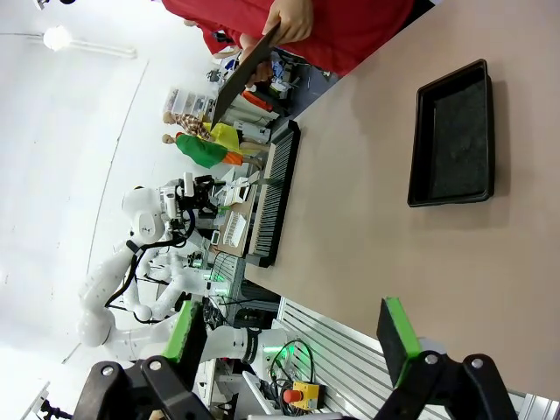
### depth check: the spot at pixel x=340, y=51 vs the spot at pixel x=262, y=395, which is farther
the spot at pixel x=262, y=395

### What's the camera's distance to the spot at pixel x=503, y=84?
12.1 inches

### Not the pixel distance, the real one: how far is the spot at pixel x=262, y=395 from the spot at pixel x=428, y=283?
36.9 inches

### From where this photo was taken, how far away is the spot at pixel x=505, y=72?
11.9 inches

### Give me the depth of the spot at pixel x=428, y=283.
15.1 inches

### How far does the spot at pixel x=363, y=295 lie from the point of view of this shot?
20.2 inches

